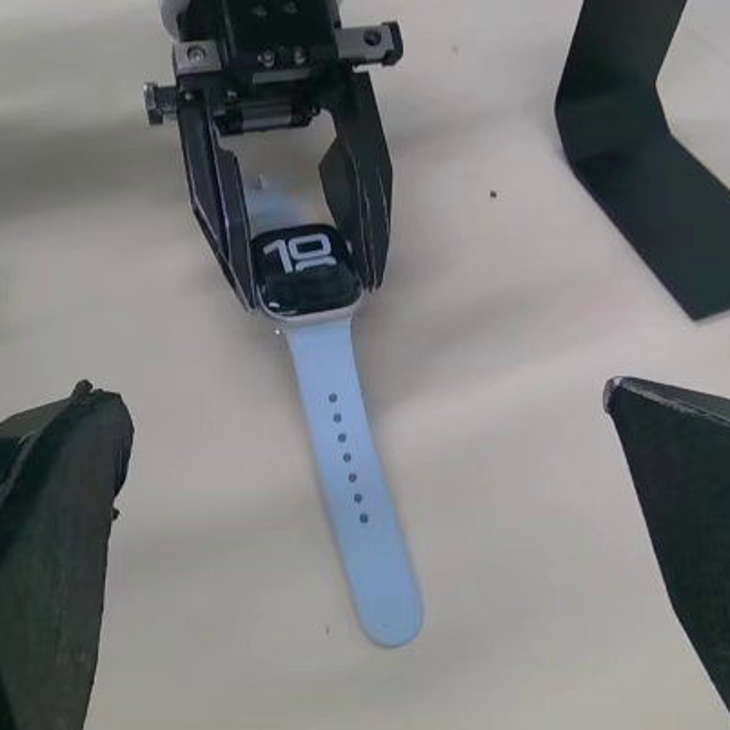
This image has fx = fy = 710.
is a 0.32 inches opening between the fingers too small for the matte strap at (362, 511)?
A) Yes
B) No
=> A)
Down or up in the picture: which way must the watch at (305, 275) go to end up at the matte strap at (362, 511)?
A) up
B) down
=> B)
